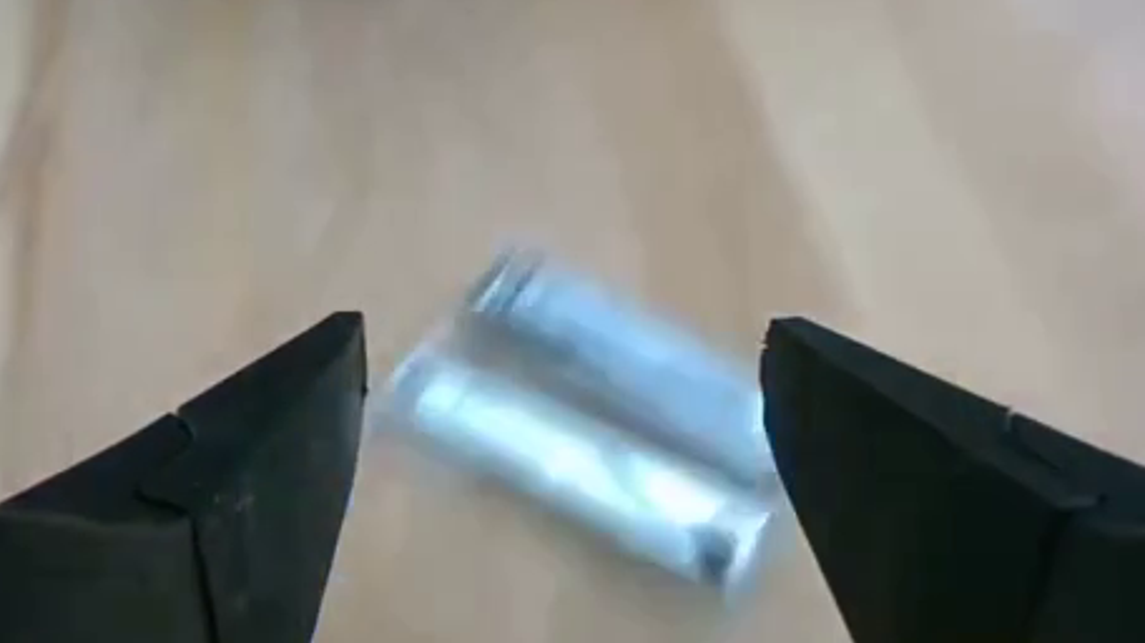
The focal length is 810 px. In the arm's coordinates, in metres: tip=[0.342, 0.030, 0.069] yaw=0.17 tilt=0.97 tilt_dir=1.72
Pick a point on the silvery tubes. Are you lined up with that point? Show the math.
Silvery tubes: at (573, 423)
Spot straight below the gripper: (524, 487)
Error right in the image ~ 0.011 m
Error up in the image ~ 0.012 m
Image right, in the arm's axes = (cos(yaw), sin(yaw)) = (cos(0.17), sin(0.17)) = (0.986, 0.169)
Image up, in the arm's axes = (-sin(yaw), cos(yaw)) = (-0.169, 0.986)
Move = error right * image right + error up * image up = 0.011 * (0.986, 0.169) + 0.012 * (-0.169, 0.986) = (0.009, 0.014) m
New position = tip + move = (0.342, 0.030) + (0.009, 0.014) = (0.351, 0.044) m
Distance to move = sqrt(0.009**2 + 0.014**2) = 0.017 m
Lined up (within 0.02 m)? 0.017 < 0.02, so yes
